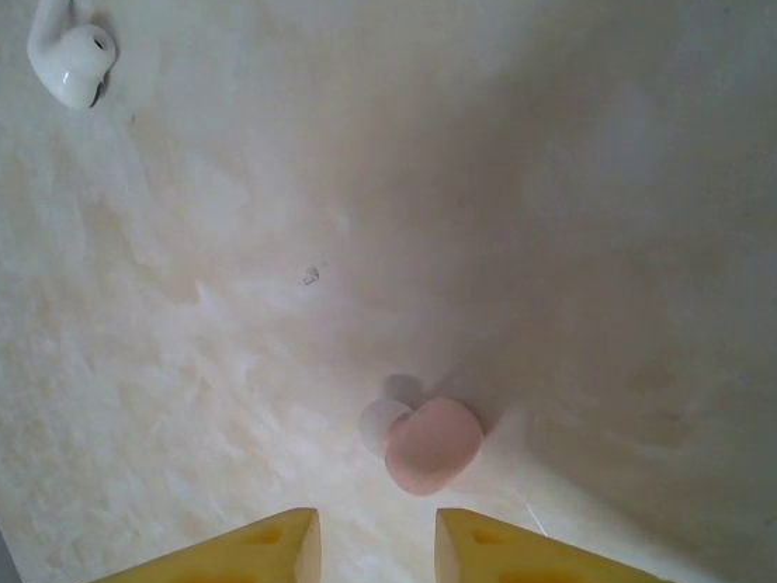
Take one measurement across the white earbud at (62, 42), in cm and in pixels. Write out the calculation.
Physical size ≈ 2.5 cm
Edges: (37, 10), (100, 89)
Size in the image = √((100 − 37)² + (89 − 10)²) = 101 px
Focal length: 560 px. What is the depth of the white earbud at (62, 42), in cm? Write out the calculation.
Depth = focal length × physical size ÷ size in the image = 560 × 2.5 ÷ 101 = 13.9 cm
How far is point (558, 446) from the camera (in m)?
0.098
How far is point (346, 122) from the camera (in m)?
0.105
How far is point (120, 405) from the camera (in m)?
0.213
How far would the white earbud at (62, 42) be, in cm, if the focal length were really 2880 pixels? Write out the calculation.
Depth = focal length × physical size ÷ size in the image = 2880 × 2.5 ÷ 101 = 71.3 cm
